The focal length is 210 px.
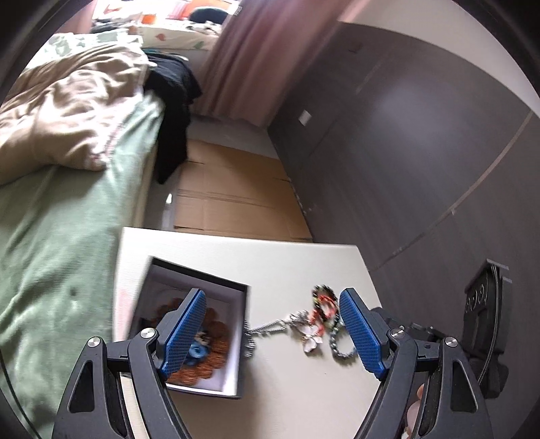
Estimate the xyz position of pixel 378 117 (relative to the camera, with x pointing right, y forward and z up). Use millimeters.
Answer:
(481, 733, 524)

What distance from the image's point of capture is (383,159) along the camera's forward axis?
73.3 centimetres

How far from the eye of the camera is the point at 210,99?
3.937 feet

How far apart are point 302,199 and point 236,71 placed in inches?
39.59

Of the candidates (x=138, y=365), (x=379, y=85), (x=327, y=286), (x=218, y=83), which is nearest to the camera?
(x=138, y=365)

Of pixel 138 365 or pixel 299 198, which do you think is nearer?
pixel 138 365

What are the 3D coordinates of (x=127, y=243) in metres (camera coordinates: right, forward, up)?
(-0.183, 0.219, -0.012)

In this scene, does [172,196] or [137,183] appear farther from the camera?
[172,196]

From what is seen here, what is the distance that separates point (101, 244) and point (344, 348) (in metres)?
0.380

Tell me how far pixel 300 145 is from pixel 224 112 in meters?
0.661

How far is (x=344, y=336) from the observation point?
29.1 centimetres

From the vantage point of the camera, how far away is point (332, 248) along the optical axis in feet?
1.308

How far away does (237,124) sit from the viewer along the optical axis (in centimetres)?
151.6

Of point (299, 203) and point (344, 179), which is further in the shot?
point (299, 203)

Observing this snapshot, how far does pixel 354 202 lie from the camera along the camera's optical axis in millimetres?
866

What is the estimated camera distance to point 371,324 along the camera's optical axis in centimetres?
8.0

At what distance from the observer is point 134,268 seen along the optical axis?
208mm

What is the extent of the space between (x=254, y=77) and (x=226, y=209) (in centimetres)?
102.3

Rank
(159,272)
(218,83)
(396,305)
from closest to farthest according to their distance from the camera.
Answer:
1. (159,272)
2. (396,305)
3. (218,83)

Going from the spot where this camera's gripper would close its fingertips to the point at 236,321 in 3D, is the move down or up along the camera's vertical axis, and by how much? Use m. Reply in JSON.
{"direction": "down", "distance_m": 0.055}

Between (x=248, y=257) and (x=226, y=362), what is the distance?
0.155m

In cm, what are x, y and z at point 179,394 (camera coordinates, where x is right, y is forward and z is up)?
(-9.5, 15.2, -16.6)

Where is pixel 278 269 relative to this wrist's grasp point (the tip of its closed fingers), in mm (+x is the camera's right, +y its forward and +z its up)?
(11, 182, -18)

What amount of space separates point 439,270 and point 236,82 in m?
1.577

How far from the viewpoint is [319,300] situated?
30.4 centimetres

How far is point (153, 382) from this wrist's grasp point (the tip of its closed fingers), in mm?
93

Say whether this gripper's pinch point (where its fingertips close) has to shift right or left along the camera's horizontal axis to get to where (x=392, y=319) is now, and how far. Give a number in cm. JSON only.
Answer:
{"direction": "right", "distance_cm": 11.0}
